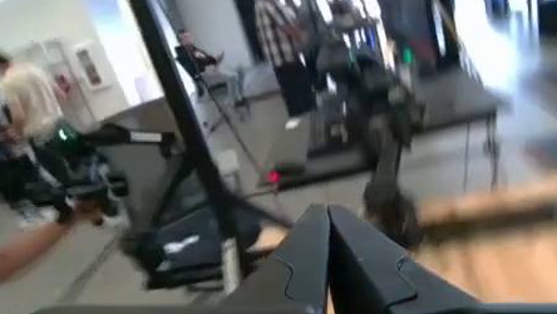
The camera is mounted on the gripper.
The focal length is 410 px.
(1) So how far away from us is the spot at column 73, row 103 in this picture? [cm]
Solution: Roughly 404.4 cm
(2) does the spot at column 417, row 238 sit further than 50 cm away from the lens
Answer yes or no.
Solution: Yes
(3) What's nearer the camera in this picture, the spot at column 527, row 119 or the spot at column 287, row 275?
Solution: The spot at column 287, row 275
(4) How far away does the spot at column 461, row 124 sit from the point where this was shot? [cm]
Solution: Roughly 114.5 cm
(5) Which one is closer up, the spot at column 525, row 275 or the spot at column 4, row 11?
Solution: The spot at column 525, row 275
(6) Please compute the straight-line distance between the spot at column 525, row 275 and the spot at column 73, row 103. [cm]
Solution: Roughly 417.7 cm
